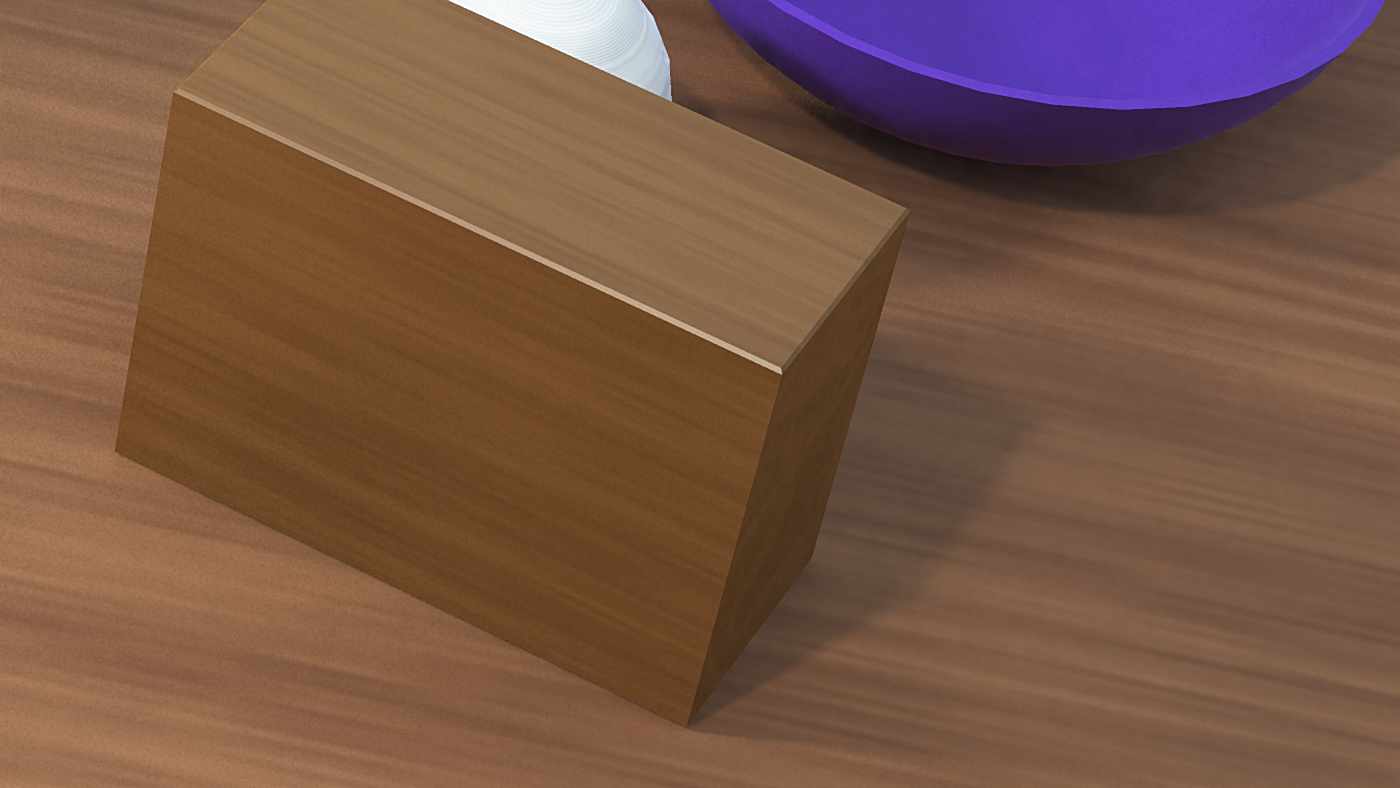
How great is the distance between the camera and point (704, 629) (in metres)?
0.905

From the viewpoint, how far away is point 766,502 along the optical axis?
2.952 ft

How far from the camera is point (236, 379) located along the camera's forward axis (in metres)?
0.922

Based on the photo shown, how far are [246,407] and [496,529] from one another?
0.166 ft

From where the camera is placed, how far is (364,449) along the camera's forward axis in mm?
917

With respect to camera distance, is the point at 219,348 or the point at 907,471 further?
the point at 907,471

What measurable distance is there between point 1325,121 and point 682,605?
0.250 meters

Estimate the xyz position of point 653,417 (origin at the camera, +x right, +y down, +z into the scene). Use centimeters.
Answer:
(-0.8, 0.4, 88.4)

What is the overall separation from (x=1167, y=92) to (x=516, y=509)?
9.05 inches

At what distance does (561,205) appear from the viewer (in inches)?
34.93

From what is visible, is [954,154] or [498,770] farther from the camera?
[954,154]

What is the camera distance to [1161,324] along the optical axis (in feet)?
3.386

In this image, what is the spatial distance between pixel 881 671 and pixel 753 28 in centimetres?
14.8

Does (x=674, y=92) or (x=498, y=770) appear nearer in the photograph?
(x=498, y=770)

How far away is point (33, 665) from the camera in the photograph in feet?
2.957

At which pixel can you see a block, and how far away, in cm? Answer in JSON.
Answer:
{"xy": [504, 333], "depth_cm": 88.8}

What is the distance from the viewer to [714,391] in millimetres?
875

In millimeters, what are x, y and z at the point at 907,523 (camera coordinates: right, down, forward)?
(39, 24, 973)
